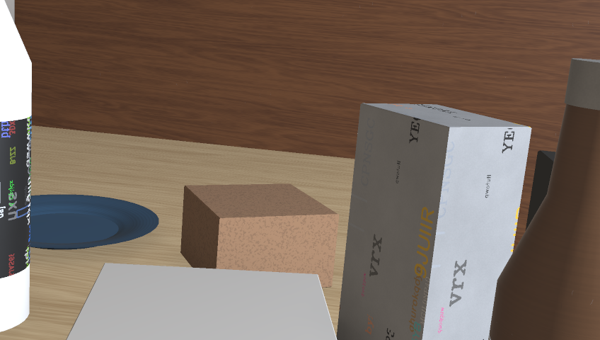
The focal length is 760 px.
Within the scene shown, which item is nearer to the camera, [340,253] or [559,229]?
[559,229]

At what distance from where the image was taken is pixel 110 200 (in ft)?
2.751

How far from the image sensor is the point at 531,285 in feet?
0.946

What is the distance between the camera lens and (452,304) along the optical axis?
0.461 metres

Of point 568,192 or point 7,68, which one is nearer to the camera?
point 568,192

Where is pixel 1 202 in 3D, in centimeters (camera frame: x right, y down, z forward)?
(-20.3, 2.2, 51.3)

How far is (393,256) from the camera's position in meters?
0.477

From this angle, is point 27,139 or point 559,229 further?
point 27,139

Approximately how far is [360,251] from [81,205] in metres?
0.421

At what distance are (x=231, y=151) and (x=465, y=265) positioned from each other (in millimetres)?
809

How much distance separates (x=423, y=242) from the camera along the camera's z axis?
45.1 cm

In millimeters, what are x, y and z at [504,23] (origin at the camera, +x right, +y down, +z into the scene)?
(754, -540, 2791)

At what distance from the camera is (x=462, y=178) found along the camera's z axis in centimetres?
44.1

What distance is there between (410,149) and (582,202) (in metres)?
0.182

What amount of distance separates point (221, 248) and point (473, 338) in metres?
0.231

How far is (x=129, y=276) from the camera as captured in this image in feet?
1.870

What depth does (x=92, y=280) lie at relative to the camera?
0.640 m
